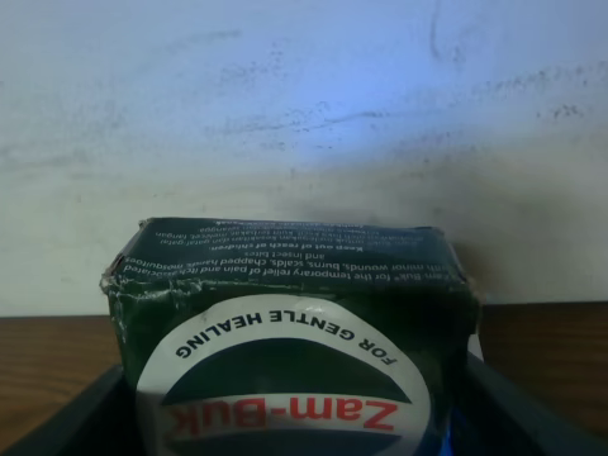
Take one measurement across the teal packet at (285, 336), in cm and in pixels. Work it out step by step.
True size ≈ 5.8 cm
Endpoints: (118, 336), (468, 336)
Apparent size = 468 - 118 = 350 px
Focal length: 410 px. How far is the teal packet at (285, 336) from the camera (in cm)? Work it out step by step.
Depth = focal length * true size / apparent size = 410 * 5.8 / 350 = 6.8 cm
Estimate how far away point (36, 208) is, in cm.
25.1
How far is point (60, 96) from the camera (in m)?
0.194
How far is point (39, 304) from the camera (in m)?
0.334
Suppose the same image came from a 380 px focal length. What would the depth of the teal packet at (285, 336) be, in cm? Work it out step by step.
Depth = focal length * true size / apparent size = 380 * 5.8 / 350 = 6.3 cm
